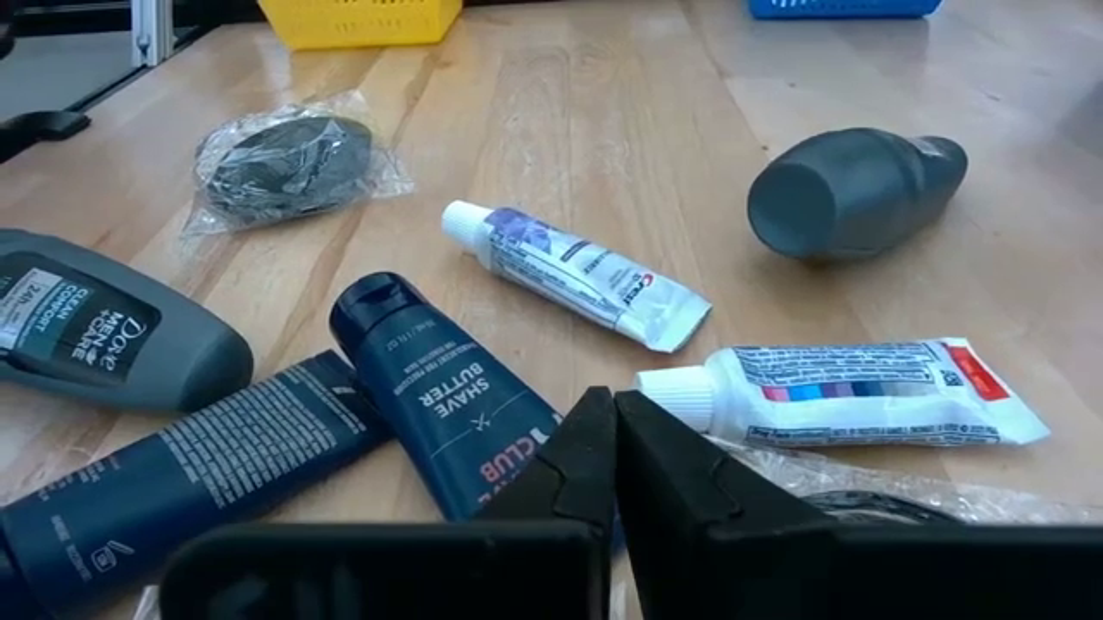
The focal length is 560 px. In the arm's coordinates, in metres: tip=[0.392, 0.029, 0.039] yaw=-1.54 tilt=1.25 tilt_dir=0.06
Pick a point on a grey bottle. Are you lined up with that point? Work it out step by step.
Grey bottle: at (855, 190)
Going straight down, the gripper lands at: (610, 534)
Error right in the picture ≈ 0.084 m
Error up in the picture ≈ 0.088 m
Picture right, in the arm's axes = (cos(yaw), sin(yaw)) = (cos(-1.54), sin(-1.54)) = (0.031, -1.000)
Picture up, in the arm's axes = (-sin(yaw), cos(yaw)) = (1.000, 0.031)
Move = error right * picture right + error up * picture up = 0.084 * (0.031, -1.000) + 0.088 * (1.000, 0.031) = (0.091, -0.081) m
Goal = tip + move = (0.392, 0.029) + (0.091, -0.081) = (0.483, -0.052) m
Length of the move = sqrt(0.091^2 + (-0.081)^2) = 0.122 m
Lined up (within 0.02 m)? 0.122 >= 0.02, so no
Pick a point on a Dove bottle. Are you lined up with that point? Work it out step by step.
Dove bottle: at (104, 336)
Going straight down, the gripper lands at: (610, 534)
Error right in the picture ≈ -0.143 m
Error up in the picture ≈ 0.048 m
Picture right, in the arm's axes = (cos(yaw), sin(yaw)) = (cos(-1.54), sin(-1.54)) = (0.031, -1.000)
Picture up, in the arm's axes = (-sin(yaw), cos(yaw)) = (1.000, 0.031)
Move = error right * picture right + error up * picture up = -0.143 * (0.031, -1.000) + 0.048 * (1.000, 0.031) = (0.044, 0.144) m
Goal = tip + move = (0.392, 0.029) + (0.044, 0.144) = (0.436, 0.173) m
Length of the move = sqrt(0.044^2 + 0.144^2) = 0.151 m
Lined up (within 0.02 m)? 0.151 >= 0.02, so no
